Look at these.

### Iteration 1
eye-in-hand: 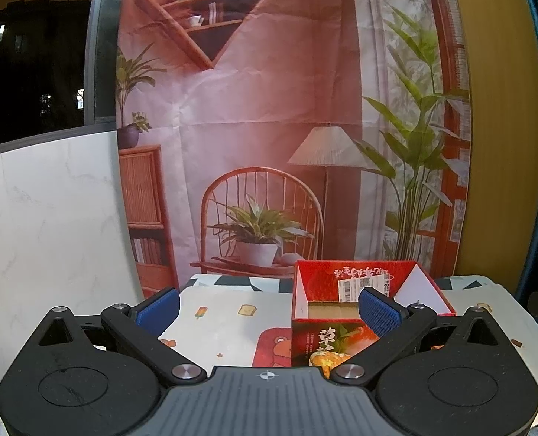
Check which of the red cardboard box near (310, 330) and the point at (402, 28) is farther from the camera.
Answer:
point at (402, 28)

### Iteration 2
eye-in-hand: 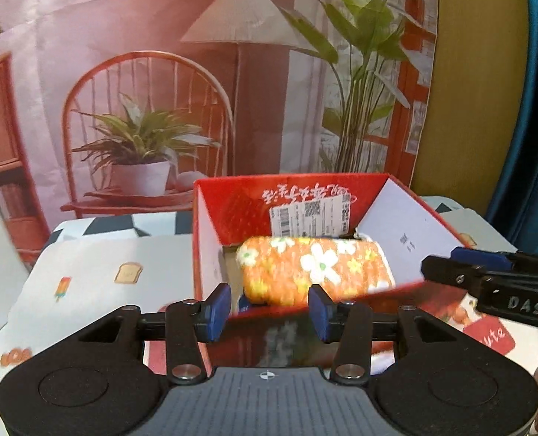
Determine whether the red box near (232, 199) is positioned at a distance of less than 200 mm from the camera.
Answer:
no
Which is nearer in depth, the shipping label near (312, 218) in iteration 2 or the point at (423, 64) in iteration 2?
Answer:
shipping label near (312, 218) in iteration 2

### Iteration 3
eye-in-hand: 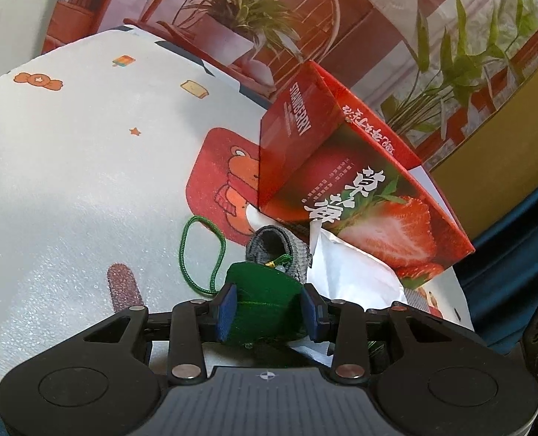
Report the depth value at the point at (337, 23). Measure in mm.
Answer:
515
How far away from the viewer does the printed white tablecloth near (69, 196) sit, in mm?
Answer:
160
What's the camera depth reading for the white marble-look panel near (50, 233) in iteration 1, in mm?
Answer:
891

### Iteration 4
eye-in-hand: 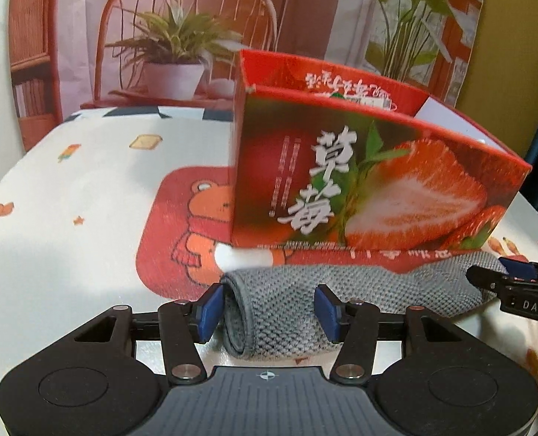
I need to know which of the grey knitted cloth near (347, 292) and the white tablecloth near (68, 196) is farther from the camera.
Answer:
white tablecloth
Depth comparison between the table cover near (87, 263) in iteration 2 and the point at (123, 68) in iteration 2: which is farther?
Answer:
point at (123, 68) in iteration 2

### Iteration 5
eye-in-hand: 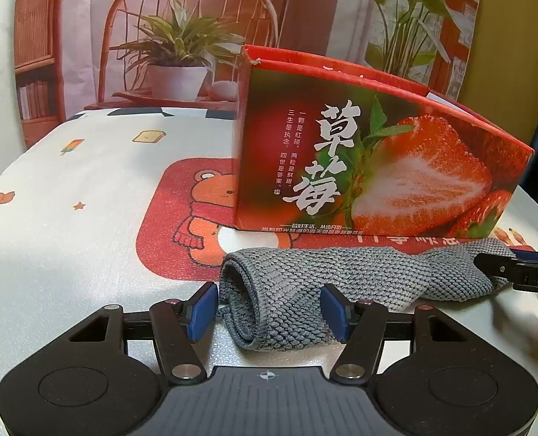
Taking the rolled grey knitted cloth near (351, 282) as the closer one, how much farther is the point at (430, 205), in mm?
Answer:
66
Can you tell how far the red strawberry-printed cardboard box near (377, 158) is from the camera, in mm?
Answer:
187
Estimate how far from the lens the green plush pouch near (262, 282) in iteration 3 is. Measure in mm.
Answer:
151
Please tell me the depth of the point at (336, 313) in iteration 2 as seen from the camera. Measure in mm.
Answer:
101
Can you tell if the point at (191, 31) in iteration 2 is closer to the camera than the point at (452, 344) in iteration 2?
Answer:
no
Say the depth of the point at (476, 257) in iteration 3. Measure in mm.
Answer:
734
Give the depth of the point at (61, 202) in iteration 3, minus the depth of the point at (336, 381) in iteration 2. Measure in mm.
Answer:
98
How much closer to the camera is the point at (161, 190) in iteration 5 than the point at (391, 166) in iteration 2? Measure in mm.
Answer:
449
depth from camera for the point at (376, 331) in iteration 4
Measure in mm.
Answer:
78
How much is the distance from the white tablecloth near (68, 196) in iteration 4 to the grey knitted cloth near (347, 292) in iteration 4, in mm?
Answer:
285
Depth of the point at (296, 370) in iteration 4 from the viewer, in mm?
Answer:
60
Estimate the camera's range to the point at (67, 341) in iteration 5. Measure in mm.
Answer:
60
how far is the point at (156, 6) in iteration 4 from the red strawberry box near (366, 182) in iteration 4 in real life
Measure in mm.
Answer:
580
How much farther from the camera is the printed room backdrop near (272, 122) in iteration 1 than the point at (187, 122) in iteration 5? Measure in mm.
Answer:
403
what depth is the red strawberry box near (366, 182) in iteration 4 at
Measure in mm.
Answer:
191
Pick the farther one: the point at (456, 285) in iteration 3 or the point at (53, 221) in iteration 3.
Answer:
point at (456, 285) in iteration 3
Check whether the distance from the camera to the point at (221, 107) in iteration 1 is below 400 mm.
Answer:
no
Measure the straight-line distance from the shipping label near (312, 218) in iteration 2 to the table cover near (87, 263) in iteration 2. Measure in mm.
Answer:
383
